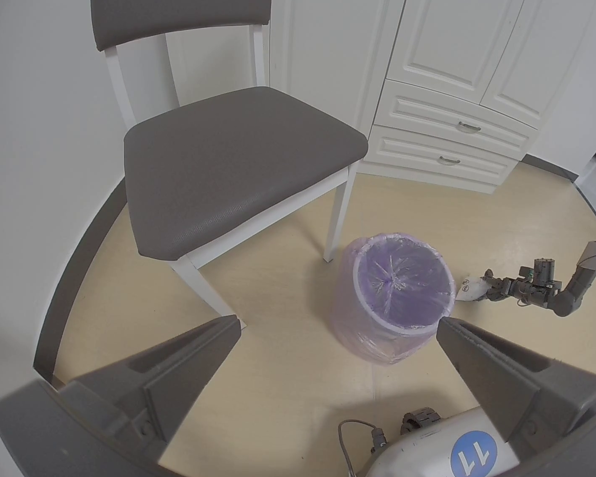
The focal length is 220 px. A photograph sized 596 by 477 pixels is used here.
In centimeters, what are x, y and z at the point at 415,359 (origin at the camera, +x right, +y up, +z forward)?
(31.5, -35.1, 52.3)

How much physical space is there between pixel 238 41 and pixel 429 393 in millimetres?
1208

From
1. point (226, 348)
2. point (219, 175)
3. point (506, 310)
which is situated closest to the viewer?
point (226, 348)

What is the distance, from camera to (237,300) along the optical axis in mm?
633

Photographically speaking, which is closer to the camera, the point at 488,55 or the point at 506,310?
the point at 488,55

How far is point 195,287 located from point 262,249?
384 millimetres

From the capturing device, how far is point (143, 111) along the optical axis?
0.794 m

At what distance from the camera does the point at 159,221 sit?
0.788ft

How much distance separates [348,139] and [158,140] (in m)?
0.335

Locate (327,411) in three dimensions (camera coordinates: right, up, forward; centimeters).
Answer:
(5.7, -43.2, 46.7)

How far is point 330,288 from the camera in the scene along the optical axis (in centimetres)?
65.7

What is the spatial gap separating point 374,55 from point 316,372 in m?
0.952

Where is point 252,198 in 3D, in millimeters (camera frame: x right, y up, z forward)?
(-56, 48, 264)

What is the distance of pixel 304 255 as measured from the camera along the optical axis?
0.716 m

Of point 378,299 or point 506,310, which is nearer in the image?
point 378,299

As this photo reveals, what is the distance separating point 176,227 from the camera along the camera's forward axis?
23.7 cm

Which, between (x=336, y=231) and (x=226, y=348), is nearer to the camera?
(x=226, y=348)

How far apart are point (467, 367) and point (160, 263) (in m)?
0.820

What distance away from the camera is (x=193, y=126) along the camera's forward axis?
0.357m

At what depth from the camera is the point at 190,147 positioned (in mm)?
319

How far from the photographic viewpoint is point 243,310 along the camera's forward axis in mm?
618

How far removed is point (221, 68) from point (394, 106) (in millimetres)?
641

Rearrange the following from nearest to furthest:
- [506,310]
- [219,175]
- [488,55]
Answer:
1. [219,175]
2. [488,55]
3. [506,310]
